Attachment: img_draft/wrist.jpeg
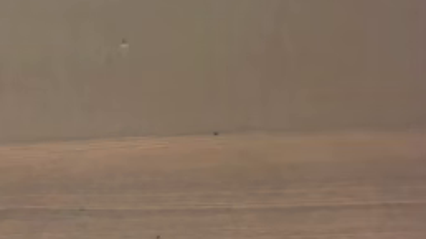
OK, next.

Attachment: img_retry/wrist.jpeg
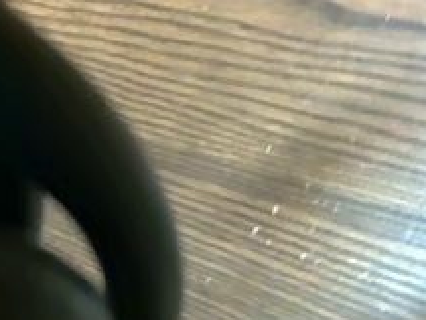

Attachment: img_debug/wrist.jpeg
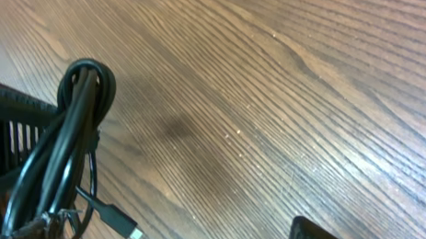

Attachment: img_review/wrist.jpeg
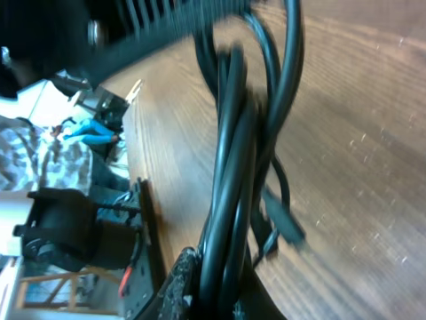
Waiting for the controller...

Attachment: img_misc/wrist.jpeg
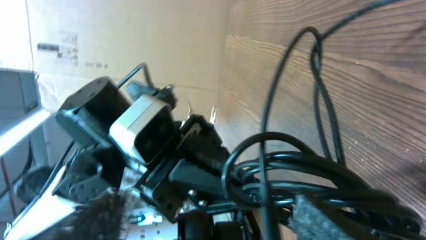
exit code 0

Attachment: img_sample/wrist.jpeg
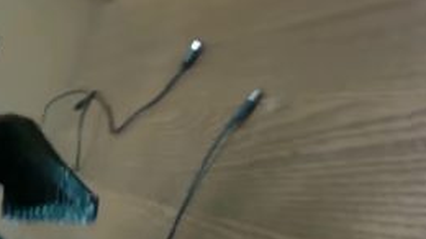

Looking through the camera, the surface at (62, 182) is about 29.8 cm away.
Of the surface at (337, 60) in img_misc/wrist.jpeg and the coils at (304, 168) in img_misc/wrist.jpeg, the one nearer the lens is the coils at (304, 168) in img_misc/wrist.jpeg.
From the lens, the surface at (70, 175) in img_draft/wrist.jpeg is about 53.8 cm away.
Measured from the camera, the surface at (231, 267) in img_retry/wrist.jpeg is 25.1 cm away.
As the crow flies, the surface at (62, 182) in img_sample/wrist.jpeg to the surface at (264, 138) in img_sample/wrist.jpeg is 27.7 cm.
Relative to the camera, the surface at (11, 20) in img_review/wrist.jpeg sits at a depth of 10.7 cm.
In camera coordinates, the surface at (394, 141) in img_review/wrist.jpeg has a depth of 21.2 cm.
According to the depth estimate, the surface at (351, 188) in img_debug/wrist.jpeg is 21.0 cm from the camera.
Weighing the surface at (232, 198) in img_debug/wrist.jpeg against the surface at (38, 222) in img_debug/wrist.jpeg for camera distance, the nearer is the surface at (38, 222) in img_debug/wrist.jpeg.
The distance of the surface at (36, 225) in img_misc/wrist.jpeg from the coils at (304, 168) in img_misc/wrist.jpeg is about 37.5 cm.
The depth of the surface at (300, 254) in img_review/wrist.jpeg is 24.0 cm.
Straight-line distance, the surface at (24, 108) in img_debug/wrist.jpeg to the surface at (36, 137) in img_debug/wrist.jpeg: 2.0 cm.
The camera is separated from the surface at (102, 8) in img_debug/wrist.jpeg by 37.3 cm.
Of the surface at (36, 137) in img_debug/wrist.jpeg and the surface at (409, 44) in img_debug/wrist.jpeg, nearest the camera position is the surface at (36, 137) in img_debug/wrist.jpeg.
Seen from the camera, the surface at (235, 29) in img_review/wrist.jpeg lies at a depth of 50.0 cm.
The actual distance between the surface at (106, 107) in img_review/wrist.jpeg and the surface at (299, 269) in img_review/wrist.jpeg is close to 386.8 cm.
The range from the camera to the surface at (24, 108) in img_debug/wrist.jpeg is 16.0 cm.
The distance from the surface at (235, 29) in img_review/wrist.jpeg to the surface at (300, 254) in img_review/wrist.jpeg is 40.4 cm.
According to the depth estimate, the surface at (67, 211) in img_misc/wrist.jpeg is 29.9 cm from the camera.
